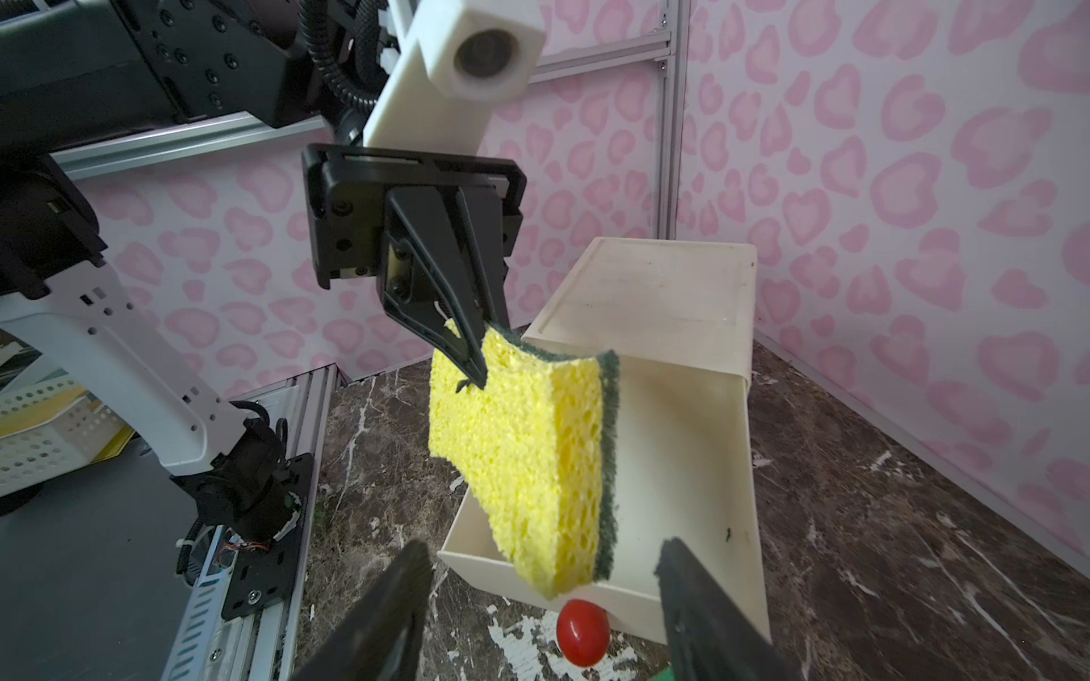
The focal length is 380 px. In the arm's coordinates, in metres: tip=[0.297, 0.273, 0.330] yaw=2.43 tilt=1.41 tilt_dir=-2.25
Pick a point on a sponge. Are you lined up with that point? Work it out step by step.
Sponge: at (528, 433)
Spot straight below the gripper: (552, 593)
Error right in the image ≈ -0.004 m
Error up in the image ≈ 0.032 m
Image right, in the arm's axes = (cos(yaw), sin(yaw)) = (cos(2.43), sin(2.43)) = (-0.757, 0.653)
Image up, in the arm's axes = (-sin(yaw), cos(yaw)) = (-0.653, -0.757)
Move = error right × image right + error up × image up = -0.004 × (-0.757, 0.653) + 0.032 × (-0.653, -0.757) = (-0.018, -0.027) m
Goal = tip + move = (0.297, 0.273) + (-0.018, -0.027) = (0.279, 0.246) m
Distance to move = √((-0.018)² + (-0.027)²) = 0.032 m
Lined up (within 0.02 m)? 0.032 ≥ 0.02, so no
